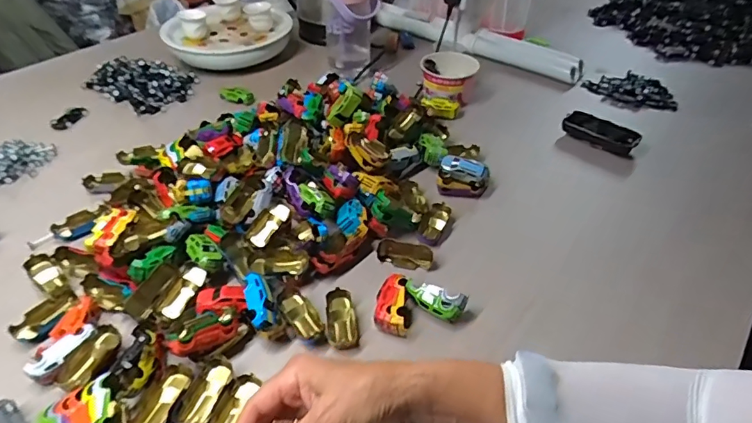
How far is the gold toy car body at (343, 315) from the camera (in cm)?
50.0
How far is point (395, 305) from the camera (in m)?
0.491
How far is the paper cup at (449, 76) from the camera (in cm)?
81.1
